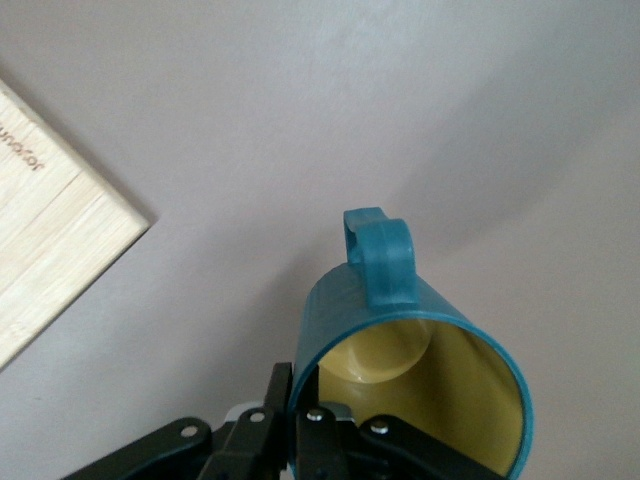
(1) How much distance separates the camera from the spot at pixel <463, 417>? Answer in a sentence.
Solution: I'd say 165 millimeters.
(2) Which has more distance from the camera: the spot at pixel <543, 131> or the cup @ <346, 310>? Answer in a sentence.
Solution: The spot at pixel <543, 131>, it's more distant.
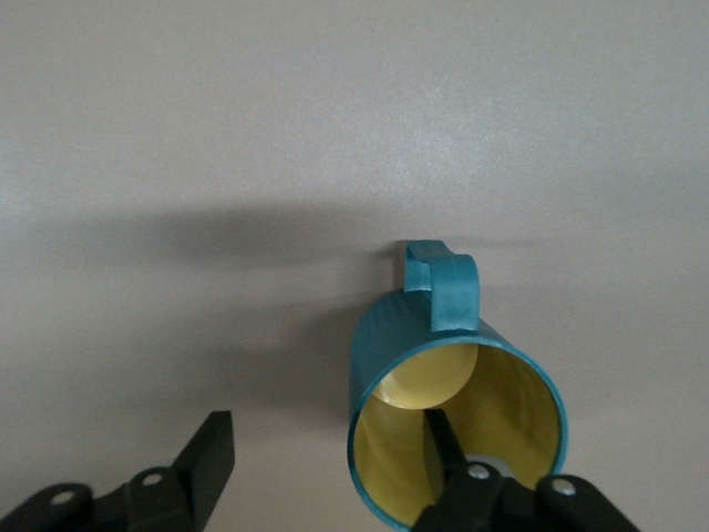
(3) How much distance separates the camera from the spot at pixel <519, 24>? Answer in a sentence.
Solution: I'd say 215 millimeters.
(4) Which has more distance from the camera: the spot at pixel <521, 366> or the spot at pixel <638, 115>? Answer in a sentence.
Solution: The spot at pixel <638, 115>, it's more distant.
